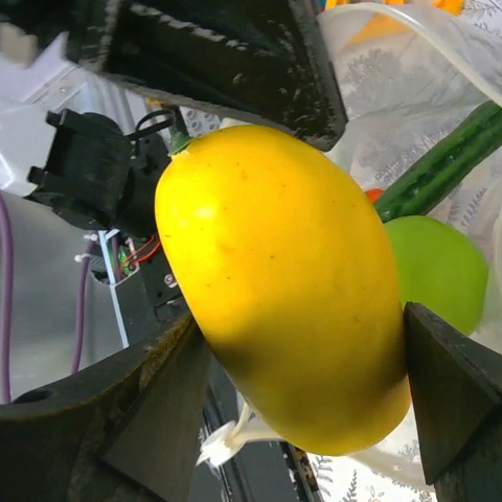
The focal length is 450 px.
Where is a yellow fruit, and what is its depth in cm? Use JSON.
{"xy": [277, 245], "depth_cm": 10.5}
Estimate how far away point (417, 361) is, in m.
0.124
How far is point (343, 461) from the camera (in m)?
0.348
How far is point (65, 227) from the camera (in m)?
0.543
